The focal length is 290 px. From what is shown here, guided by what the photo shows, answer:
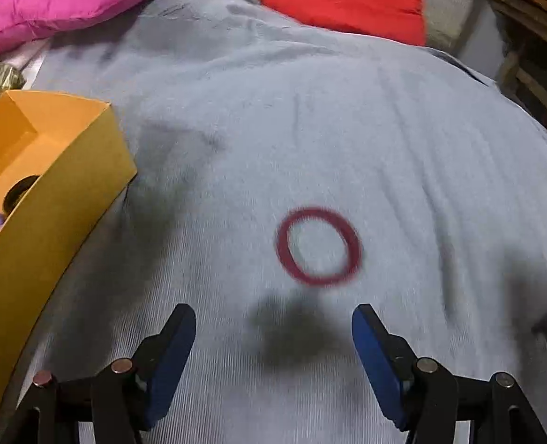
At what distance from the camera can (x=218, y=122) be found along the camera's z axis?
0.771ft

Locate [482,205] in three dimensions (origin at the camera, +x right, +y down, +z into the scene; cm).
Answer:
(18.3, -1.6, 20.4)

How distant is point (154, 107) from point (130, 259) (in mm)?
160

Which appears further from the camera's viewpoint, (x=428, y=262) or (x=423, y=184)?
(x=423, y=184)

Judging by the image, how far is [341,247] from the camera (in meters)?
0.171

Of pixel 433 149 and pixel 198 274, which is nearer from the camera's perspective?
pixel 198 274

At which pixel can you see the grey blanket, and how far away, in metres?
(366, 124), 0.248 metres

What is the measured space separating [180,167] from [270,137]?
75 millimetres

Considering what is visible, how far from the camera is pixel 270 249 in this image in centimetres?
17.0

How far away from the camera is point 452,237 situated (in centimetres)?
18.1

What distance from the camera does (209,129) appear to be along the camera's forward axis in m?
0.228

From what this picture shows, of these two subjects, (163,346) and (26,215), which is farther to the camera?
(26,215)

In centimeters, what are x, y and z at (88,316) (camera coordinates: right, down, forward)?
(-10.6, 5.3, 13.4)

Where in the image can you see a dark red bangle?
(318, 246)

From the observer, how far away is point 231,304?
15.2 centimetres

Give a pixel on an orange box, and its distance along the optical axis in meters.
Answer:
[38,218], 0.115 meters

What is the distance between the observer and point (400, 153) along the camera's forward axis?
0.228 metres

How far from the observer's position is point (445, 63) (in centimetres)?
43.1

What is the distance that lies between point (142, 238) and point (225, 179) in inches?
2.73

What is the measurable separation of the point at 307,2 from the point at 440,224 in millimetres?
563
